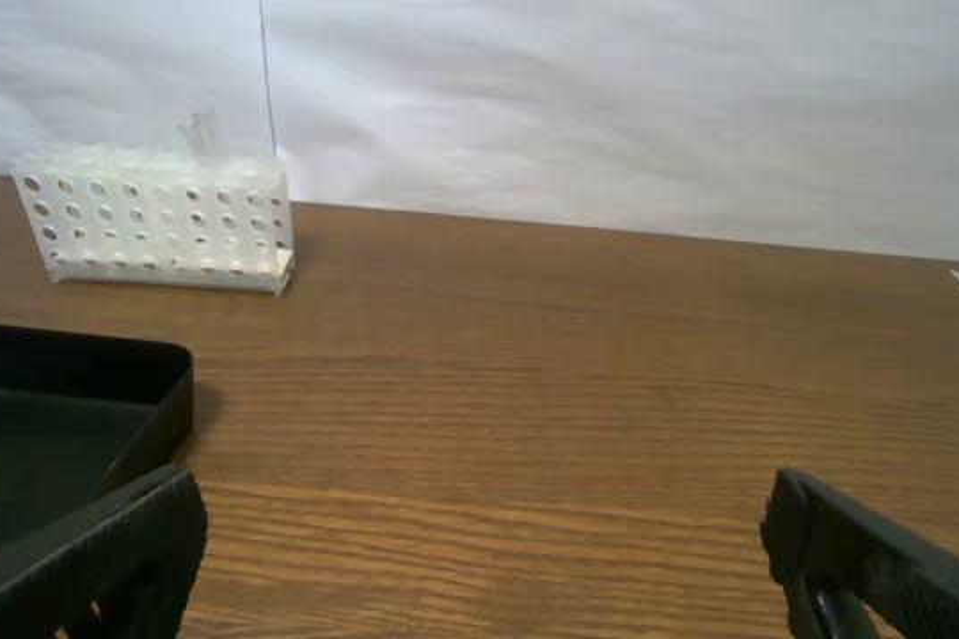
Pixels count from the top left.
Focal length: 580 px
Query: To blur out the part of the rack at pixel <157, 217> for privacy, which half of the image should I blur, right or left?
Result: left
Query: Pulling the rack at pixel <157, 217> toward the side edge of the photo it's closest to: right or left?
Result: left
